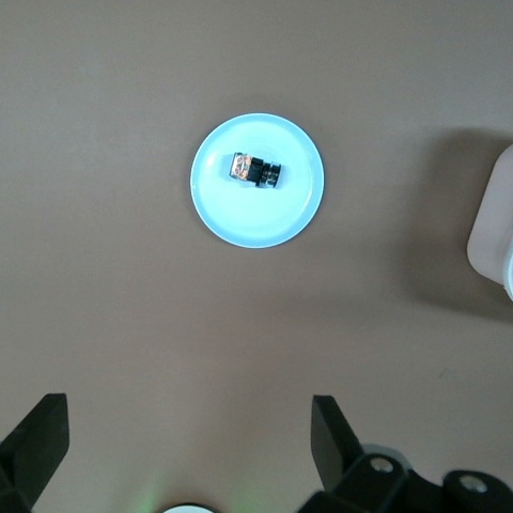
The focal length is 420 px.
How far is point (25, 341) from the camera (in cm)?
66.2
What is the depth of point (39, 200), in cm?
61.8
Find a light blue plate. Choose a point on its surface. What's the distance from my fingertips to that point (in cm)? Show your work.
Where the fingertips would meet: pixel (190, 417), depth ~ 16.4 cm
Light blue plate: pixel (251, 216), depth ~ 60.0 cm
Forward = object depth - fingertip depth = 60.0 - 16.4 = 43.6 cm
Right of the fingertips ~ 6.2 cm
Down from the fingertips ~ -12.7 cm
Distance = sqrt(forward**2 + right**2 + down**2) = sqrt(43.6**2 + 6.2**2 + (-12.7)**2) = 45.8 cm
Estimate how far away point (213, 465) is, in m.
0.688
